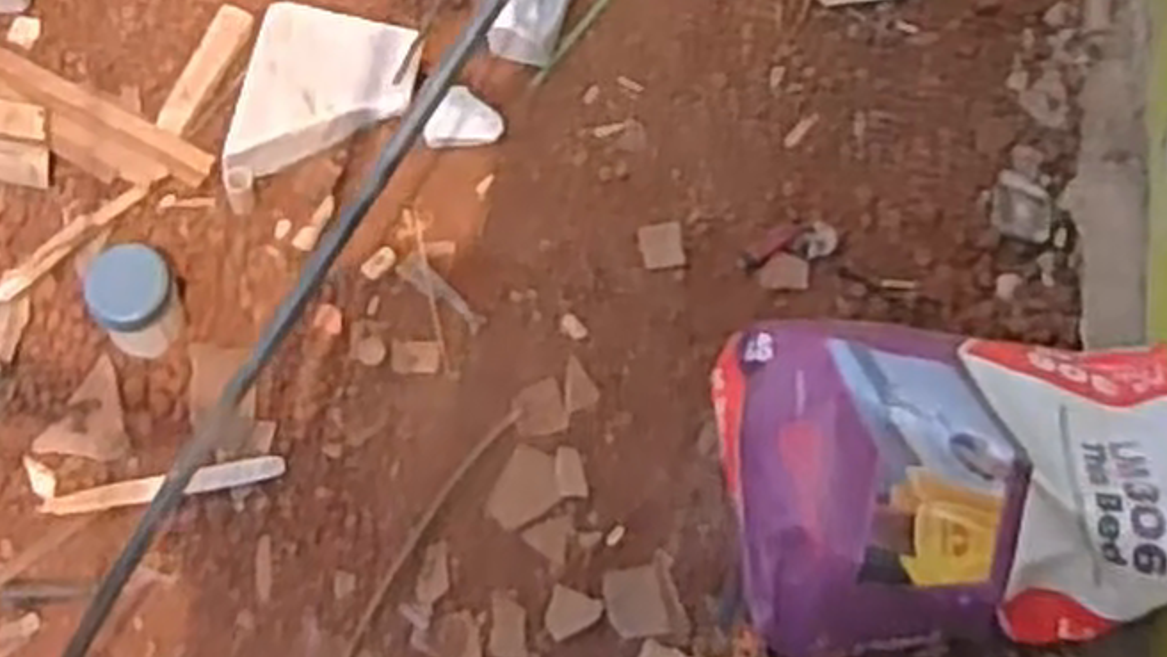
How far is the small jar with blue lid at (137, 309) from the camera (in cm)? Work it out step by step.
Endpoints: (131, 242), (131, 358)
True size ≈ 12.9 cm
Size in the image = 358 − 242 = 116 px
Focal length ≈ 1420 px
Distance = focal length × true size / size in the image = 1420 × 12.9 / 116 = 157.9 cm
